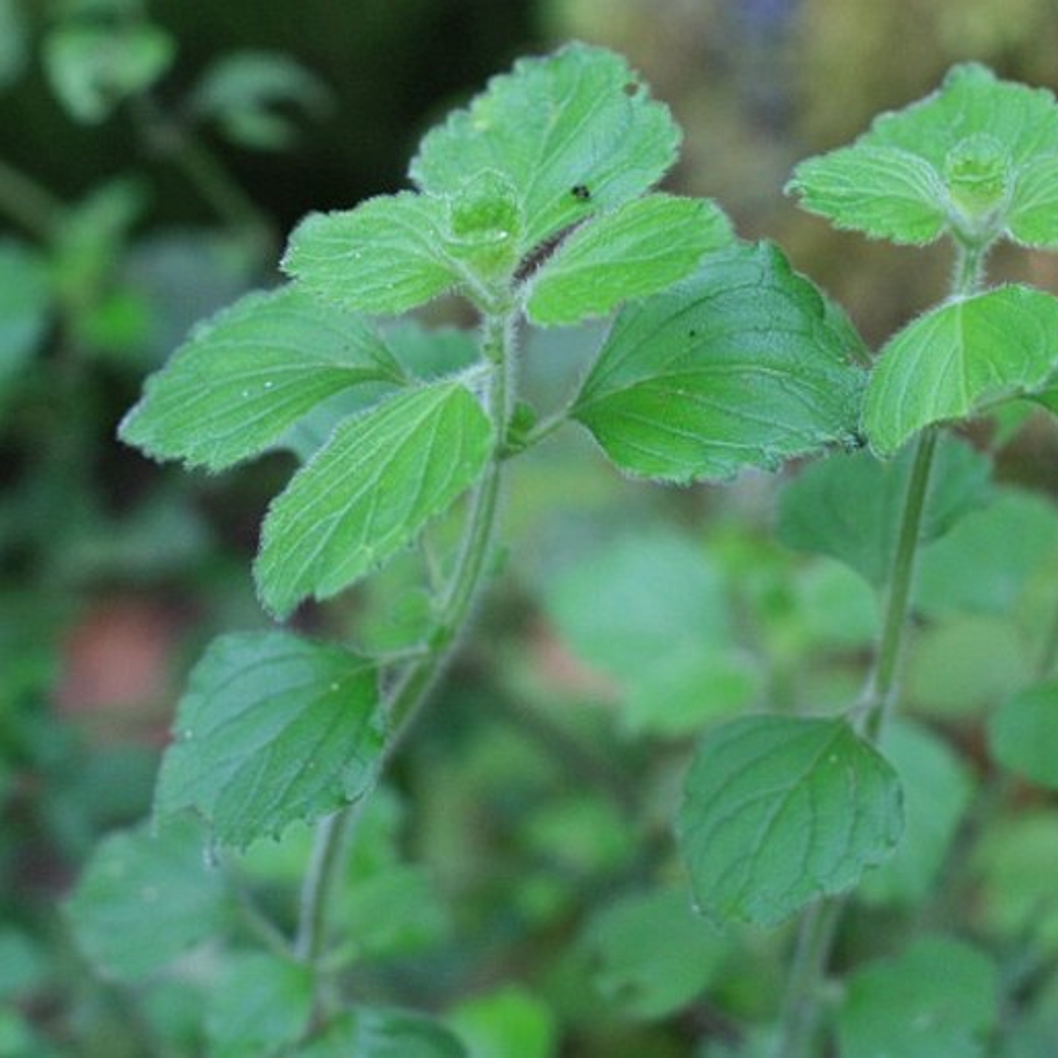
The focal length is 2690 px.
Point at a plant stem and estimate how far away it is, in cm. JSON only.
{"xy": [433, 655], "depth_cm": 33.4}
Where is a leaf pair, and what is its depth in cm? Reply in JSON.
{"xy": [978, 171], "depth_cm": 30.8}
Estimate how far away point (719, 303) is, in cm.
30.9
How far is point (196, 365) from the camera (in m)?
0.322
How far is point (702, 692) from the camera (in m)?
0.451
